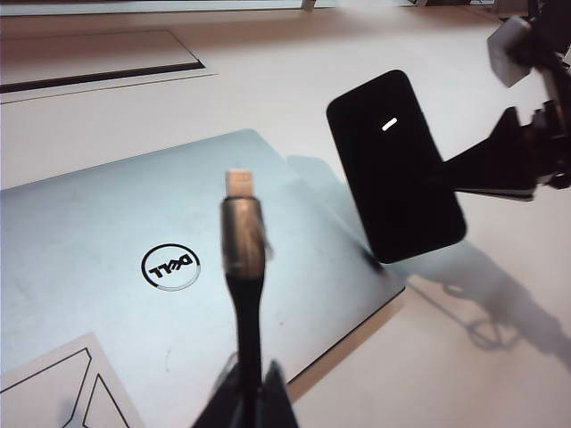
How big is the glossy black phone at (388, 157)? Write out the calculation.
True span ≈ 15.7 cm
Edges: (361, 85), (424, 251)
Span in the image = √((424 - 361)² + (251 - 85)²) = 178 px
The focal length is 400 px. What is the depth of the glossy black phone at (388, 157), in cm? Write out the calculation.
Depth = focal length · true span / span in the image = 400 · 15.7 / 178 = 35.3 cm
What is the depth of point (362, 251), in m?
0.359
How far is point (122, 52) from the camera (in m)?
0.486
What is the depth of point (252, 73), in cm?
54.6
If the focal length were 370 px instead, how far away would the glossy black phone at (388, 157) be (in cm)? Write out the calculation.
Depth = focal length · true span / span in the image = 370 · 15.7 / 178 = 32.6 cm
